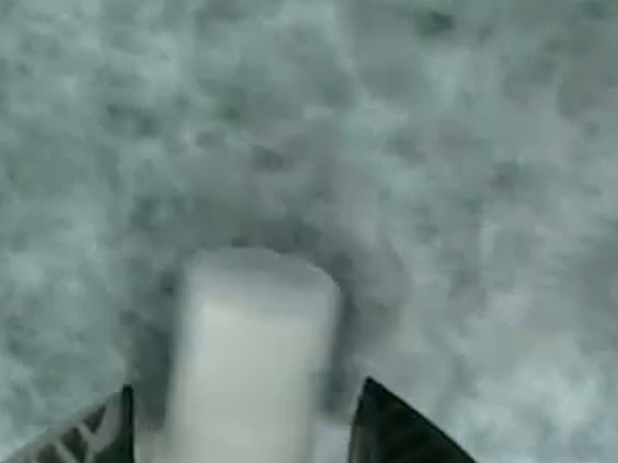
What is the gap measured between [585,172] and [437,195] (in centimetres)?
2.1

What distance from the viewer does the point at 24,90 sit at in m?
0.120

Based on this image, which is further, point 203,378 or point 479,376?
point 479,376

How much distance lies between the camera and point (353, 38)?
125 mm

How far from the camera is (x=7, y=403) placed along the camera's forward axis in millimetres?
133

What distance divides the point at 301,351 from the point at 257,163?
0.027 m

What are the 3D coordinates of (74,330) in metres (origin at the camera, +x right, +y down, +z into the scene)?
(-0.033, 0.014, 0.132)

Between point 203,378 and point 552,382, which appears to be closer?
point 203,378

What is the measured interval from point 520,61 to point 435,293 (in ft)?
0.113

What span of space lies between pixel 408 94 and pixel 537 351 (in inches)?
1.82

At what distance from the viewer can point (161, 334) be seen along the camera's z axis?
0.441 ft

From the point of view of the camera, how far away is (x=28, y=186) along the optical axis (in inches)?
4.87

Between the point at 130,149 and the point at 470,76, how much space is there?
4.7cm

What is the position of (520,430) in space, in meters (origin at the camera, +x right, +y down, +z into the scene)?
(0.034, 0.032, 0.151)

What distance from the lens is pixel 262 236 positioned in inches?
5.21

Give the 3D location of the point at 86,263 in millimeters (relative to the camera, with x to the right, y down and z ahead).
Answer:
(-31, 4, 129)

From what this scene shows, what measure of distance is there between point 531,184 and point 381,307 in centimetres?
2.7

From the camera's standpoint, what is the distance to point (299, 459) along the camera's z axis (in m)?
0.125

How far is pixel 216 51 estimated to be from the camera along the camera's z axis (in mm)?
123

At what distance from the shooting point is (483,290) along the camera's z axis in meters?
0.141
